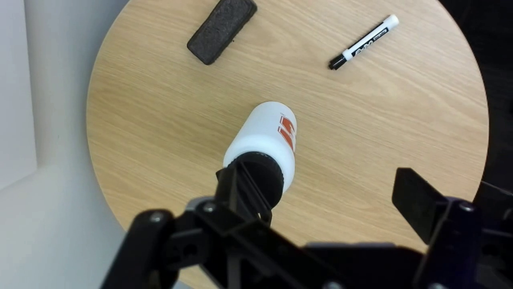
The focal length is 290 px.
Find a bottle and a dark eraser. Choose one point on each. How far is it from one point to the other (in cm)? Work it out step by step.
Bottle: at (262, 147), depth ~ 33.9 cm
Dark eraser: at (232, 13), depth ~ 46.4 cm
Gap in the image plane ~ 21.5 cm
Depth gap = 46.4 - 33.9 = 12.5 cm
Total distance = sqrt(gap in the image plane**2 + depth gap**2) = sqrt(21.5**2 + 12.5**2) = 24.9 cm
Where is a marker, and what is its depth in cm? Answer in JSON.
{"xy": [390, 22], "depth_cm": 44.8}
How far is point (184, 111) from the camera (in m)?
0.56
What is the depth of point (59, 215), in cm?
60.1
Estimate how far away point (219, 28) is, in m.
0.47
